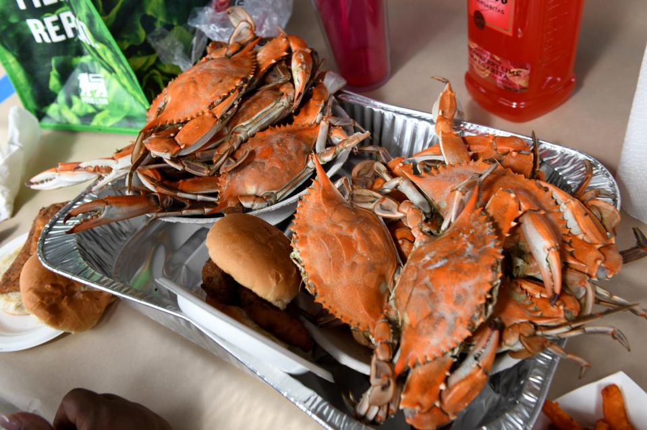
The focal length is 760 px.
length (the orange crab shell at 343,255):
138 millimetres
range to the white plate at 241,334:
556 millimetres
the orange crab shell at 343,255 distance from viewpoint:
575 millimetres
